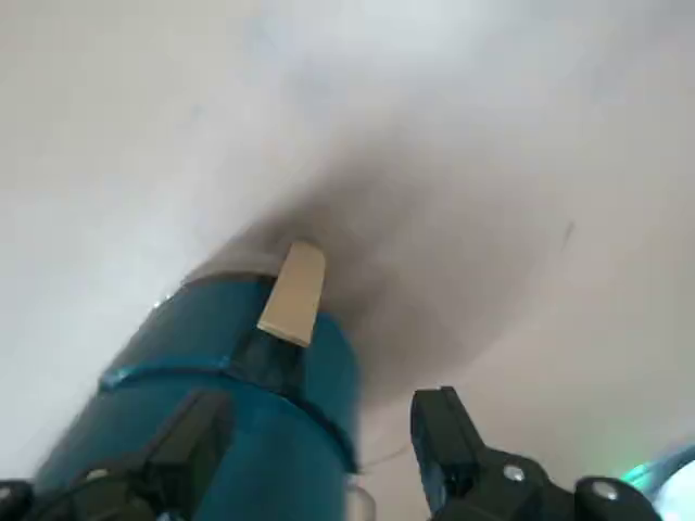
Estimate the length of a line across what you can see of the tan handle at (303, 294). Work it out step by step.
Physical span ≈ 3.5 cm
Endpoints: (275, 282), (319, 301)
Apparent span = sqrt((319 - 275)^2 + (301 - 282)^2) = 48 px
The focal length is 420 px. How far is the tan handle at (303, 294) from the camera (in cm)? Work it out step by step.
Depth = focal length * physical span / apparent span = 420 * 3.5 / 48 = 30.6 cm
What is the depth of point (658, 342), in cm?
42.3
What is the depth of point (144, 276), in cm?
40.1
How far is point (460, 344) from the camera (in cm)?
42.7
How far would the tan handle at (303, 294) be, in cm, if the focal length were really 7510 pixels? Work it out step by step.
Depth = focal length * physical span / apparent span = 7510 * 3.5 / 48 = 547.6 cm
